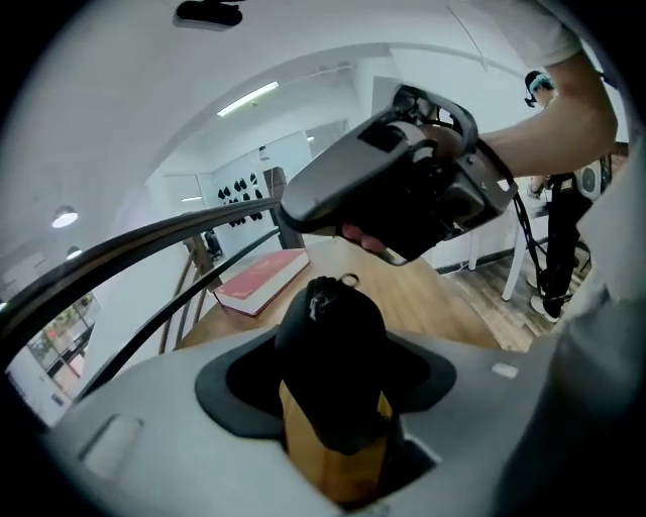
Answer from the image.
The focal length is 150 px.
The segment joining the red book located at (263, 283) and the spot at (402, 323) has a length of 30 cm.
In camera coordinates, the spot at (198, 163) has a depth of 250 cm.
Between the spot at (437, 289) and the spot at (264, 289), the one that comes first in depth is the spot at (437, 289).
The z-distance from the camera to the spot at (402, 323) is 21 cm.
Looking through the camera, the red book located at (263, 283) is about 34 cm away.
